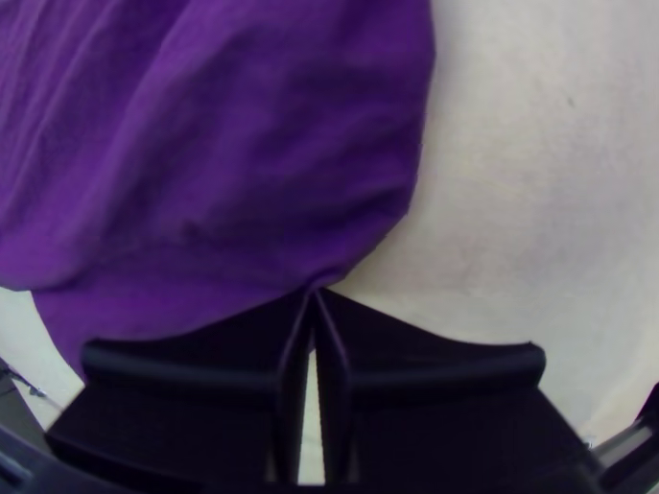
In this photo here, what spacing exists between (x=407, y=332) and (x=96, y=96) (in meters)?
0.14

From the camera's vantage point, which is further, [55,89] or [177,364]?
[55,89]

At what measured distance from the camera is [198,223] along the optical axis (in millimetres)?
102

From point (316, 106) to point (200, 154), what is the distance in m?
0.04

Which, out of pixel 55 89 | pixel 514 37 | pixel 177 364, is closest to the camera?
pixel 177 364

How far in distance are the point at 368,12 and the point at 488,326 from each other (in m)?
0.12

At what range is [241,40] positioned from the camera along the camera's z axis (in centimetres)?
7.8

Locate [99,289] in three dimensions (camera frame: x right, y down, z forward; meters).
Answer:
(-0.108, 0.023, 0.127)

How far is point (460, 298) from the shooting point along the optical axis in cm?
11.6

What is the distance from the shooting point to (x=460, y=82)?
8.9 centimetres

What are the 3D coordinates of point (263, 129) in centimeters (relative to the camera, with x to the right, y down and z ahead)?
(-1.9, -3.3, 8.9)

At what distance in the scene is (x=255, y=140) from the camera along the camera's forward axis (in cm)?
9.0

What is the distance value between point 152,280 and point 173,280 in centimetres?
1.1

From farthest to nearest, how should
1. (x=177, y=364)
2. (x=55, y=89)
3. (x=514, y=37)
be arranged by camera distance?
1. (x=55, y=89)
2. (x=514, y=37)
3. (x=177, y=364)

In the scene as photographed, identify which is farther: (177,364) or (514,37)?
(514,37)

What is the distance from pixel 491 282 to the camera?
0.365 ft

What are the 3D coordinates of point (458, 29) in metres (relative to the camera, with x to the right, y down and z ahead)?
(0.042, -0.068, 0.083)

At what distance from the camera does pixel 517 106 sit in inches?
3.47

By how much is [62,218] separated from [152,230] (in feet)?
0.21

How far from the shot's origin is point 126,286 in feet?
0.41

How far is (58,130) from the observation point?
106 mm

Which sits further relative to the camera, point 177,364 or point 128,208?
point 128,208

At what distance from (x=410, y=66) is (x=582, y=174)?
0.07 meters
